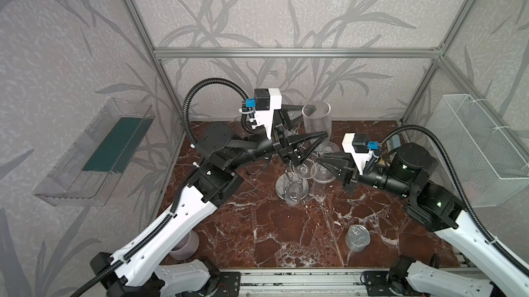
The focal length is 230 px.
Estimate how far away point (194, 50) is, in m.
0.961
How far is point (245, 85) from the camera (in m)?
1.121
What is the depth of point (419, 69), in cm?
105.7
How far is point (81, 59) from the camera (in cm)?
65.1
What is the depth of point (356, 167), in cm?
47.9
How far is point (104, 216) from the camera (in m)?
0.734
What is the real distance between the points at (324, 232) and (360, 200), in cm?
20.3
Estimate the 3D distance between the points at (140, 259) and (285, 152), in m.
0.303
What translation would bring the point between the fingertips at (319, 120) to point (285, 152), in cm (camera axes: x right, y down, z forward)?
-6.8, 6.3, -3.5
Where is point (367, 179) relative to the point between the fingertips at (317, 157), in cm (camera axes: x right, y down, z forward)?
9.8, 4.1, -5.9
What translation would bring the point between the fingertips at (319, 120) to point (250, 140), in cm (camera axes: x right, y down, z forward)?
-13.8, 4.0, -0.6
